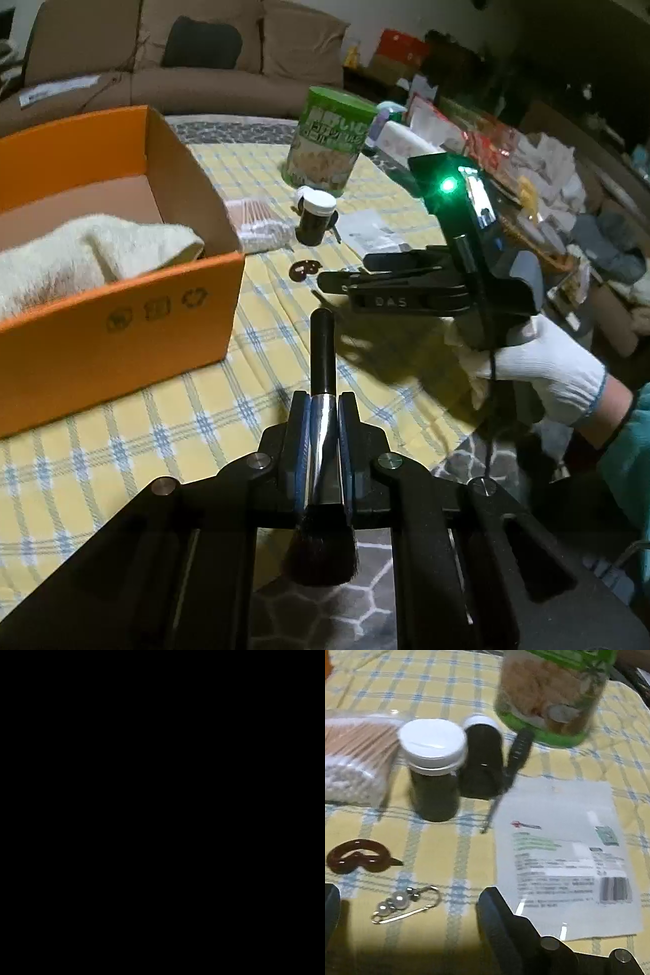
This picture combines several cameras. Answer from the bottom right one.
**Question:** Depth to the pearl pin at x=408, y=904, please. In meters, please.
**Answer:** 0.127 m

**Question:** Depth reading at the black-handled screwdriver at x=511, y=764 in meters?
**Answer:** 0.194 m

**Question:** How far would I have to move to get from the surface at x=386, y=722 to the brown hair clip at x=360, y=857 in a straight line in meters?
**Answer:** 0.102 m

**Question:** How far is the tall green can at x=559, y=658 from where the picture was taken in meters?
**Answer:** 0.169 m

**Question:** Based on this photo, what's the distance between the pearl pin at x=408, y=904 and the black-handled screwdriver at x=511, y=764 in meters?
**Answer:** 0.120 m

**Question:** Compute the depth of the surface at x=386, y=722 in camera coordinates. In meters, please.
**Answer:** 0.178 m

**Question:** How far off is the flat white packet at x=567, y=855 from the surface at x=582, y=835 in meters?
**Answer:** 0.023 m

